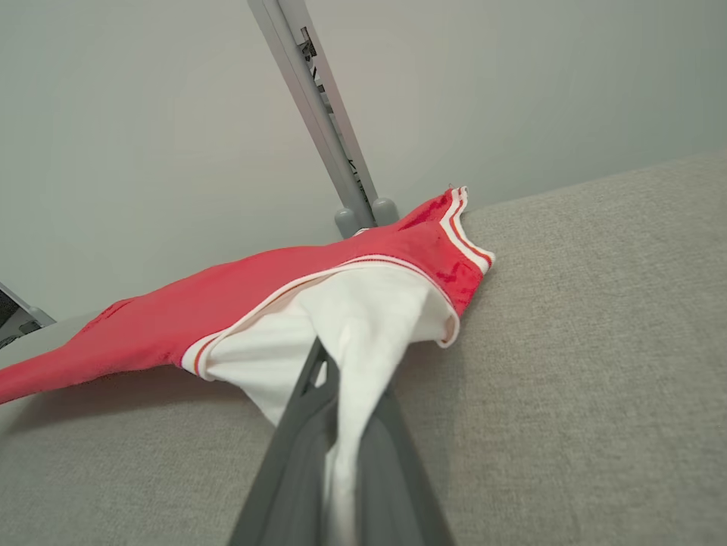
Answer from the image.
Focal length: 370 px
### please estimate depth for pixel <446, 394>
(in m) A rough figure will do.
0.18 m

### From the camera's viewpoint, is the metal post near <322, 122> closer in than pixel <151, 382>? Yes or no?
no

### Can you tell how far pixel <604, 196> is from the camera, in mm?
269 mm

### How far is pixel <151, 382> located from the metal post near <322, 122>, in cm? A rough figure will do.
44 cm

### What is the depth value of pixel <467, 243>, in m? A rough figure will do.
0.24 m

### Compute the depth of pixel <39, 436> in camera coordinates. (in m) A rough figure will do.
0.27 m

